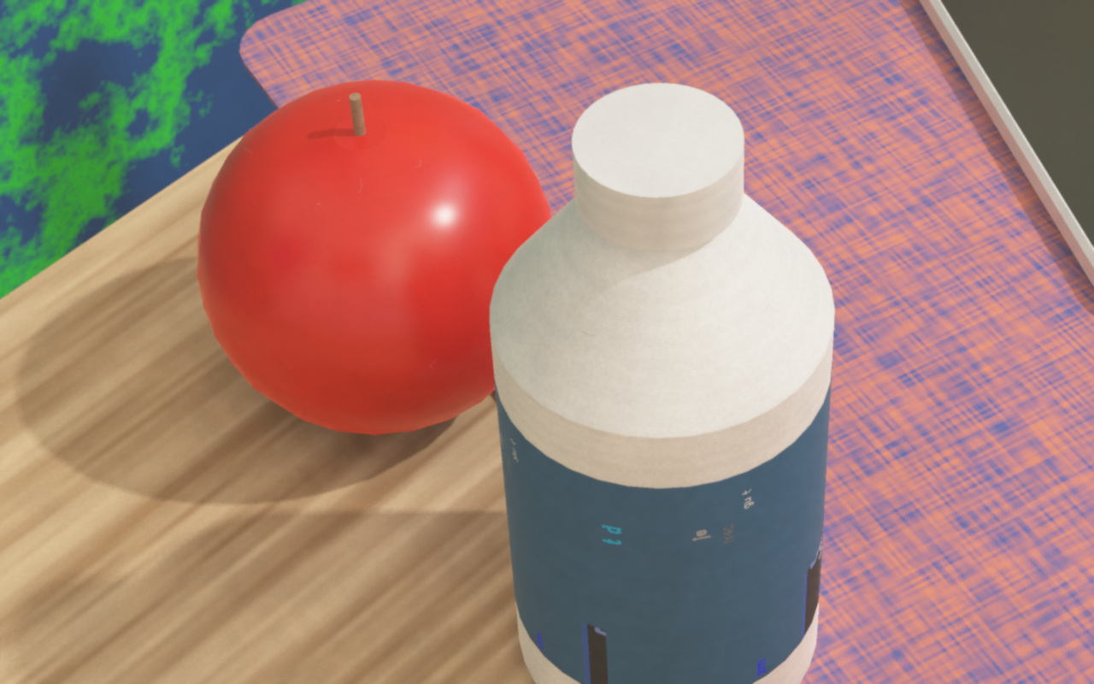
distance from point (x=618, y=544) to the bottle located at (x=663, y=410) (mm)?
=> 36 millimeters
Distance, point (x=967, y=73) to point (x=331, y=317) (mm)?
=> 210 millimeters
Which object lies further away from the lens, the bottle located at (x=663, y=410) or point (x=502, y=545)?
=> point (x=502, y=545)
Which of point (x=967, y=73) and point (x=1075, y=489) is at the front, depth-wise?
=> point (x=1075, y=489)
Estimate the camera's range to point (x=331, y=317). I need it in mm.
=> 510 millimeters
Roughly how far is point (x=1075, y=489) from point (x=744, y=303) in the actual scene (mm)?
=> 145 millimeters
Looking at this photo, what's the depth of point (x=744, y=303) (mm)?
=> 426 millimeters
